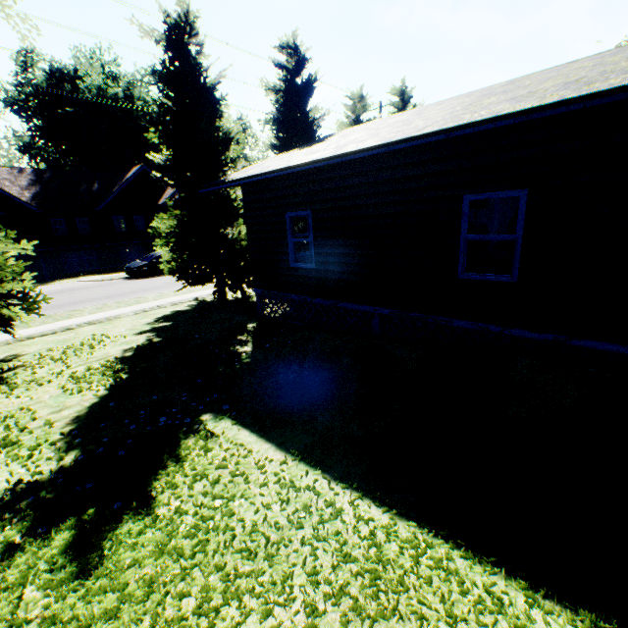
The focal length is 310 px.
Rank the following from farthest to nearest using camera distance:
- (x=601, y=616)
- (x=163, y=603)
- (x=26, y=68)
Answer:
(x=26, y=68) > (x=163, y=603) > (x=601, y=616)

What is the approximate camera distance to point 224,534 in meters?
3.48

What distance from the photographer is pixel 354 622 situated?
2.62 meters

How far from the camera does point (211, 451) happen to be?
4.75 meters

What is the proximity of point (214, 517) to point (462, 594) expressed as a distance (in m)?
2.63

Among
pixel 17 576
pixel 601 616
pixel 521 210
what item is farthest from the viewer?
pixel 521 210

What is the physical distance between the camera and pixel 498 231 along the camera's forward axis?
14.4m

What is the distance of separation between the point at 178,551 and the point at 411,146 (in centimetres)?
644

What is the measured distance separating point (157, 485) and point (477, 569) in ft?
12.4

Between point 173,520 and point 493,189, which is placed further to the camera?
point 493,189

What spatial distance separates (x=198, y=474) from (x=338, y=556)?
2.21 meters

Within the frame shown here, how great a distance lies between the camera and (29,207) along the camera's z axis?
28.8 metres

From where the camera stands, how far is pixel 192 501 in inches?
153

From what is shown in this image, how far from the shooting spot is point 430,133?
4.90 metres

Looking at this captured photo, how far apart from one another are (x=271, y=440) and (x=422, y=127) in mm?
6042

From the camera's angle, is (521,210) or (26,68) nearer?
(521,210)

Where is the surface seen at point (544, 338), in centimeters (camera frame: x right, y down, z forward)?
(409, 43, 558)

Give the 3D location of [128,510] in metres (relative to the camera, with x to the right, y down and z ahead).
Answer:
(-2.26, 2.39, 3.81)

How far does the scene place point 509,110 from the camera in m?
4.31

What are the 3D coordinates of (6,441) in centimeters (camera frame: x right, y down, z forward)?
(-519, 214, 530)

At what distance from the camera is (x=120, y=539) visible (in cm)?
344

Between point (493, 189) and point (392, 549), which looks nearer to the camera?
point (392, 549)

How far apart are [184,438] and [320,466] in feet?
7.68
